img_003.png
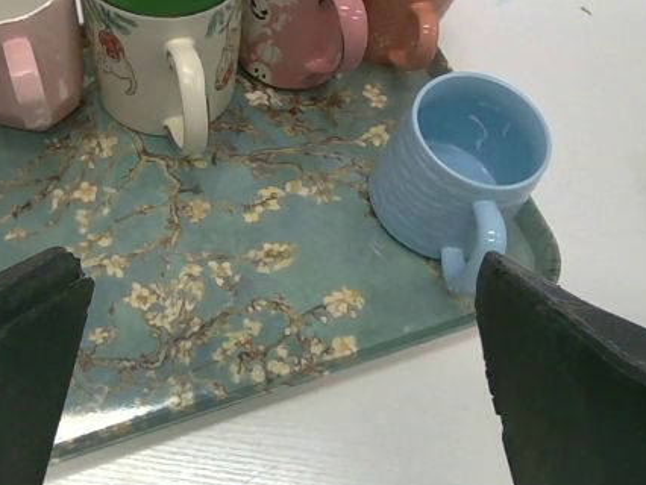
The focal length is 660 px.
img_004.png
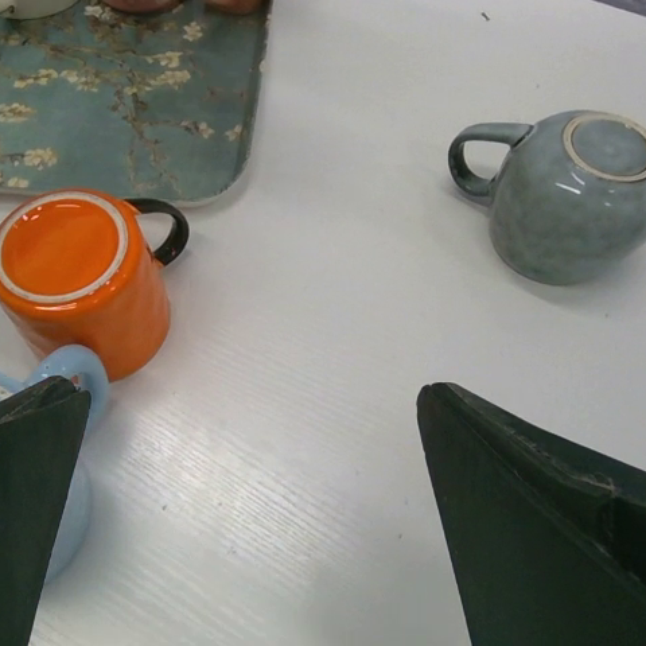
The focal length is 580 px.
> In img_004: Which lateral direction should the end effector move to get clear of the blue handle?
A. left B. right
B.
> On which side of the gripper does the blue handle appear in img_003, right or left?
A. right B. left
A.
